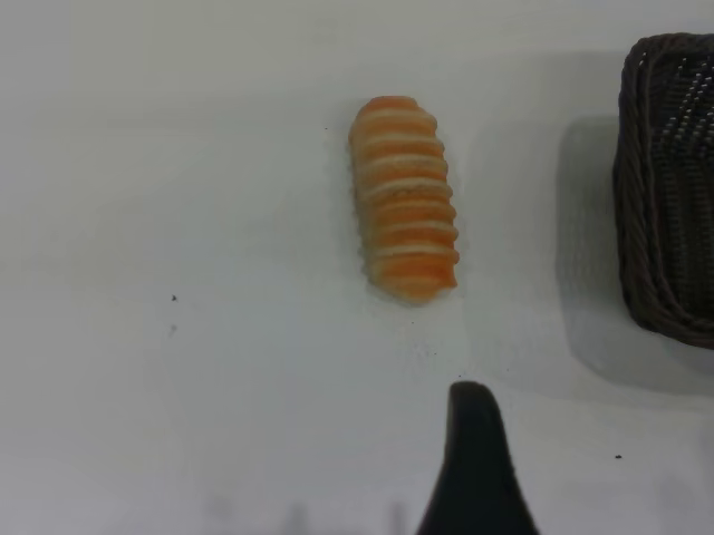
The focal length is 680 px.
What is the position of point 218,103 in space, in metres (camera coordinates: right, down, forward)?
(-0.107, -0.126, 0.500)

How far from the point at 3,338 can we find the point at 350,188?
24.3cm

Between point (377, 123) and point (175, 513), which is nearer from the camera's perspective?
point (175, 513)

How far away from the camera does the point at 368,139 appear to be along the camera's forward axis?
455 millimetres

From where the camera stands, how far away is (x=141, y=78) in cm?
50.4

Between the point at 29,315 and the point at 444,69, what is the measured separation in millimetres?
339

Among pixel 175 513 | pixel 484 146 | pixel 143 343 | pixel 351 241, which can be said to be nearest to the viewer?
pixel 175 513

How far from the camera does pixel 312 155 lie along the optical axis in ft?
1.605

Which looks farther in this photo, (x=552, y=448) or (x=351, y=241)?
(x=351, y=241)

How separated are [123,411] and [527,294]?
10.58 inches

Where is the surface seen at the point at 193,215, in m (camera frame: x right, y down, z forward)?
(-0.117, -0.041, 0.468)

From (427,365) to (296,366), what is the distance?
3.32 inches

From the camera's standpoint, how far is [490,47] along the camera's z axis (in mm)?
530

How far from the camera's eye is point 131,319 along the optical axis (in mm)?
440

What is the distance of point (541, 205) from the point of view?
19.05 inches

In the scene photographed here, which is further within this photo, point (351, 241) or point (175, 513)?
point (351, 241)

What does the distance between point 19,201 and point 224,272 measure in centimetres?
14.8

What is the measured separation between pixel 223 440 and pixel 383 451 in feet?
0.319

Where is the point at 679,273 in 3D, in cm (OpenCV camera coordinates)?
(21.0, -0.2, 46.0)

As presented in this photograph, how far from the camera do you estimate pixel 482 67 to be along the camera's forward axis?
20.58 inches

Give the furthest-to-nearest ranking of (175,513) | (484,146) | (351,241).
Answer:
(484,146)
(351,241)
(175,513)

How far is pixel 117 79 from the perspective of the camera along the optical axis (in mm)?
502

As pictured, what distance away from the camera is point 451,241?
0.440 m
